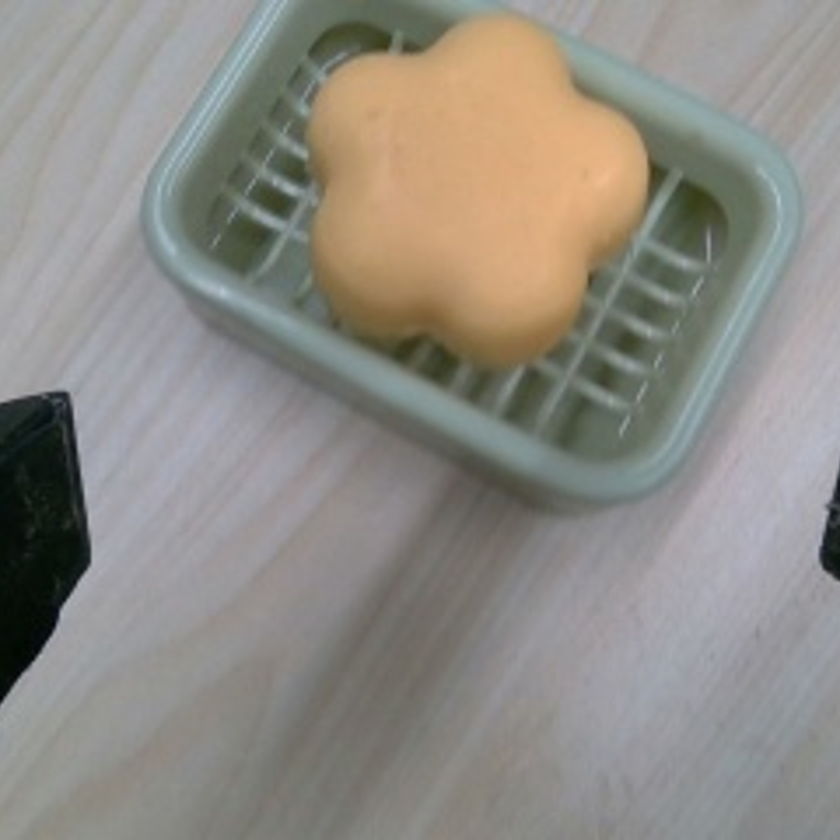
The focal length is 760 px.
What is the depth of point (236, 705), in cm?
17.1
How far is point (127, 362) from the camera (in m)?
0.18
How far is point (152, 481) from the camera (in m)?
0.18
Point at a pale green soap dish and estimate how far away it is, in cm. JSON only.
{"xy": [575, 425], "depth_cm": 17.5}
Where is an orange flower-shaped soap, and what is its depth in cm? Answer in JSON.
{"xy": [481, 173], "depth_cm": 13.8}
